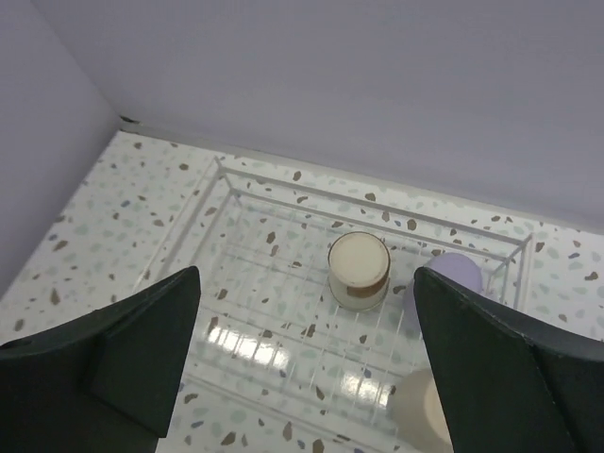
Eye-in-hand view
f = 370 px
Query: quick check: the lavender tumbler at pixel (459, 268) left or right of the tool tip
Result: right
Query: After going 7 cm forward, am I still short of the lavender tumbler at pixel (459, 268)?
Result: yep
